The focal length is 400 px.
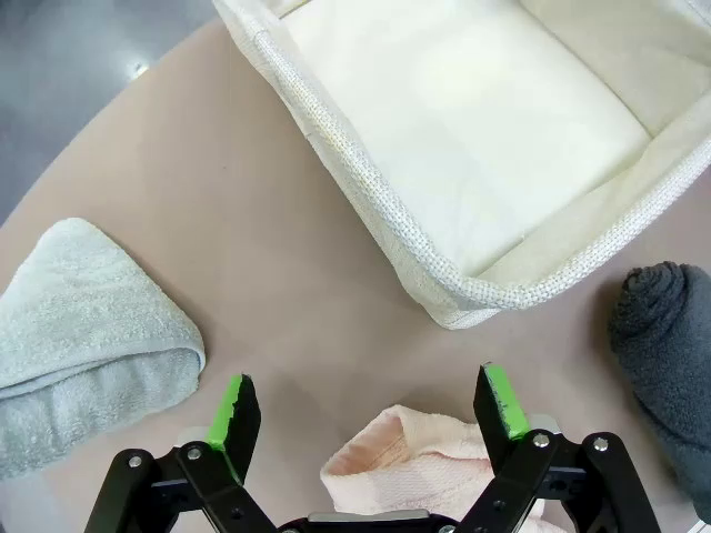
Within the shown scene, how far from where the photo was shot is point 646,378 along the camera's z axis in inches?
6.59

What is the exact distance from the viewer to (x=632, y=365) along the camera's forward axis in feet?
0.572

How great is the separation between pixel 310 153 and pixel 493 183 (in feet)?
0.398

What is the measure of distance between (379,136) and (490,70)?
9.4 centimetres

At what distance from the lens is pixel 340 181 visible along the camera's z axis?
0.252 metres

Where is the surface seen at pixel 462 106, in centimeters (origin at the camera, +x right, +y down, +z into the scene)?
(7.1, -10.9, 24.4)

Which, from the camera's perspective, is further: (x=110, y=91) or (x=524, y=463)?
(x=110, y=91)

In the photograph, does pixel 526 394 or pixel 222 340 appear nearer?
pixel 526 394

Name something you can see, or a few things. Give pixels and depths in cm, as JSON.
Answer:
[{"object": "grey-green cone towel", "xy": [83, 334], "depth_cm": 16.1}]

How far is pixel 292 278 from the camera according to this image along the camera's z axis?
0.255 m

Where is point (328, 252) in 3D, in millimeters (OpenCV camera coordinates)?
(-17, -12, 253)

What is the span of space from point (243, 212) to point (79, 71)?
1.945 m

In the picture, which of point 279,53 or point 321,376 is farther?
point 321,376

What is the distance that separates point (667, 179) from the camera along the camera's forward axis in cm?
10.2

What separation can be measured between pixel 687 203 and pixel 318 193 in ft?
0.885

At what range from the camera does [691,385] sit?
0.488ft

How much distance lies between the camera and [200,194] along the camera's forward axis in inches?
10.68

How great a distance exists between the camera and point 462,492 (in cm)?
15.6
